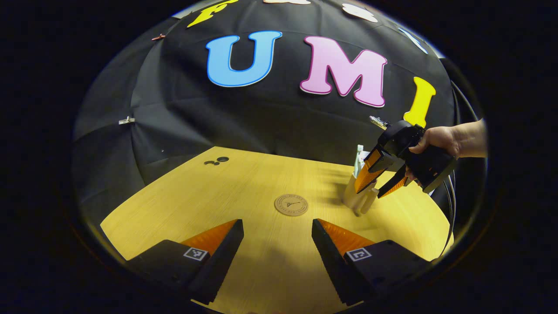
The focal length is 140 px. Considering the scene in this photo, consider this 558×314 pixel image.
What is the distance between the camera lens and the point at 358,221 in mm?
292

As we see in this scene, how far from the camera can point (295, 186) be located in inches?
17.33

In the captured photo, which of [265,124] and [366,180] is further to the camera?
[265,124]

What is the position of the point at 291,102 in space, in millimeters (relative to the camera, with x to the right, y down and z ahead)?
(51, -253, 495)

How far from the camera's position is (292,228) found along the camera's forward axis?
0.27m

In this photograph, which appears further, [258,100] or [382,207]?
[258,100]

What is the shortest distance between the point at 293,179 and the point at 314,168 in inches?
6.03

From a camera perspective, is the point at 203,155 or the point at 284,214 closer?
the point at 284,214

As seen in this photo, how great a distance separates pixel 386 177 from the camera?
1.745 feet

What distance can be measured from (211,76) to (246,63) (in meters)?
0.17

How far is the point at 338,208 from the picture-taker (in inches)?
13.54

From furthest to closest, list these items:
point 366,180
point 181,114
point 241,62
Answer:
point 181,114
point 241,62
point 366,180

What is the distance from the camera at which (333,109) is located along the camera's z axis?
18.98 inches

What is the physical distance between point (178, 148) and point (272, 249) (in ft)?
2.31

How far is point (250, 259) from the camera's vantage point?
0.18 meters

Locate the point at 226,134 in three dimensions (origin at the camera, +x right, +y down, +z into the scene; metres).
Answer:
(-0.251, -0.139, 0.622)

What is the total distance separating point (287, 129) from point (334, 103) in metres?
0.23

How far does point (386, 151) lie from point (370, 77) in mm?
424

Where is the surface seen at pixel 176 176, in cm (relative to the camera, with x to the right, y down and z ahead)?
(-36.0, 6.5, 39.3)

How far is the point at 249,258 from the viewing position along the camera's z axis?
18.6cm

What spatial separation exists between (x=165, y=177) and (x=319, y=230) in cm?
51.3

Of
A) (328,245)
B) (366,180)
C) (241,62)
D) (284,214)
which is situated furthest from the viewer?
(241,62)

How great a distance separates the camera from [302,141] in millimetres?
595
